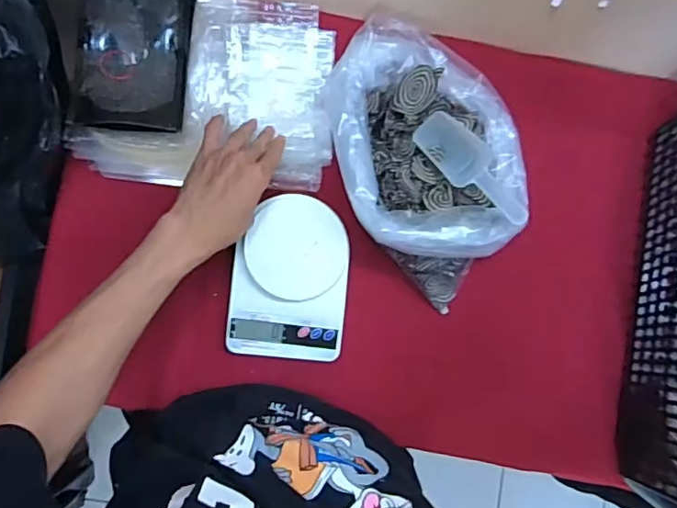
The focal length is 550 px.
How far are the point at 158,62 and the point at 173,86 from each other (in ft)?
0.104

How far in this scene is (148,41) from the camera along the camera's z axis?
615 millimetres

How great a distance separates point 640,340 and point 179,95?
595 mm

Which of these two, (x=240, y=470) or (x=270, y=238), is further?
(x=270, y=238)

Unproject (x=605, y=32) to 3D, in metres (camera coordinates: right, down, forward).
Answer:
(0.289, -0.242, 0.649)

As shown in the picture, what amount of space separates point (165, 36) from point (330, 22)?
193 millimetres

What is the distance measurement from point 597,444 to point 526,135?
42.3 cm

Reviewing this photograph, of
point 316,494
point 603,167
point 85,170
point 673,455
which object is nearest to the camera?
point 316,494

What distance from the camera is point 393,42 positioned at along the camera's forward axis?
0.645 meters

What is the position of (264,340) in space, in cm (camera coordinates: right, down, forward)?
(-8.8, 9.9, 61.0)

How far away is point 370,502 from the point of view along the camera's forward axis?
1.280 ft

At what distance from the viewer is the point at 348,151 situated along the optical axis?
58.4 centimetres

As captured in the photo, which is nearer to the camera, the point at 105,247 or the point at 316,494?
the point at 316,494

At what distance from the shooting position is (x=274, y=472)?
15.92 inches

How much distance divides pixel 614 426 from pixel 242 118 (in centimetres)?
57.7

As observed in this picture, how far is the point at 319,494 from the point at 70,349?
228 millimetres

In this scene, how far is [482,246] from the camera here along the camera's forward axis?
2.018ft

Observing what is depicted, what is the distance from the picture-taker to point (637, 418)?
0.630 metres

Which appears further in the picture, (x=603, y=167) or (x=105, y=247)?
(x=603, y=167)

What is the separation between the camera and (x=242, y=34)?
0.642 m

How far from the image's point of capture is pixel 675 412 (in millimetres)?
556

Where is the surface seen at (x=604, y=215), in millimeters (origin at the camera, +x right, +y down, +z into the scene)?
(335, -47, 739)

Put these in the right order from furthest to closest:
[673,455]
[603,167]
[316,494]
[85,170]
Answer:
[603,167] > [85,170] > [673,455] > [316,494]
